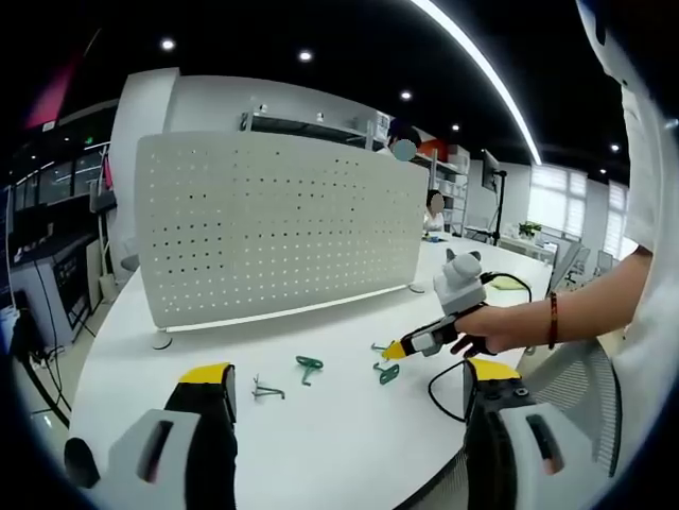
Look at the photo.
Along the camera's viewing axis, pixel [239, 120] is two hundred fifteen centimetres out.
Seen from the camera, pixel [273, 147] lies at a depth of thirty-six centimetres.
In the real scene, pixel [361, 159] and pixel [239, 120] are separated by two hundred sixty-two centimetres, point to point.
